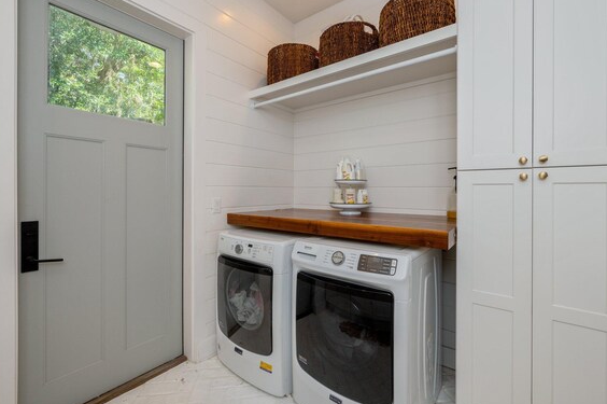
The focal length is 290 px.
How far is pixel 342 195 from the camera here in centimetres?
220

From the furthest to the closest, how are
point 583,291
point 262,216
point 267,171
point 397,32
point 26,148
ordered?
1. point 267,171
2. point 262,216
3. point 397,32
4. point 26,148
5. point 583,291

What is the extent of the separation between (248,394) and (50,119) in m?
1.83

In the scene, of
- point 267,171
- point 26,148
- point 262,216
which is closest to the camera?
point 26,148

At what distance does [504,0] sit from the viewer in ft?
4.14

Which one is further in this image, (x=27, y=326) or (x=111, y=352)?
(x=111, y=352)

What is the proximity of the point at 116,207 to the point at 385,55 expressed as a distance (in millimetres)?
1822

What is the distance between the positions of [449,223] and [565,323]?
0.62m

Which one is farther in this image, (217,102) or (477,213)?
(217,102)

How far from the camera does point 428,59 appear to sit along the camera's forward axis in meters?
1.60

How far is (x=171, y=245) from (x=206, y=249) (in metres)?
0.23

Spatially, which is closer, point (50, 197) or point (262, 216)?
point (50, 197)

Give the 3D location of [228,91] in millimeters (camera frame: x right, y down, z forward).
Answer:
(-564, -843, 2187)

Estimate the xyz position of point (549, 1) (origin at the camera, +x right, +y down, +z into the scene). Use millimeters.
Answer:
(1028, -837, 1166)

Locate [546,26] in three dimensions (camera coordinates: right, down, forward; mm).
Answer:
(1021, -738, 1177)

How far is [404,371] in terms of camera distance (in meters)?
1.26

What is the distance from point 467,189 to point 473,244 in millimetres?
263

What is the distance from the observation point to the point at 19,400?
1.44 m

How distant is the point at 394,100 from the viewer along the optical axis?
2154 mm

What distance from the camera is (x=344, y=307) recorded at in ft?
4.63

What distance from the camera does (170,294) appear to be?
2022mm

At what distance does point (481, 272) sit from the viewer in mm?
1366

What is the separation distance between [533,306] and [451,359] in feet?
3.05
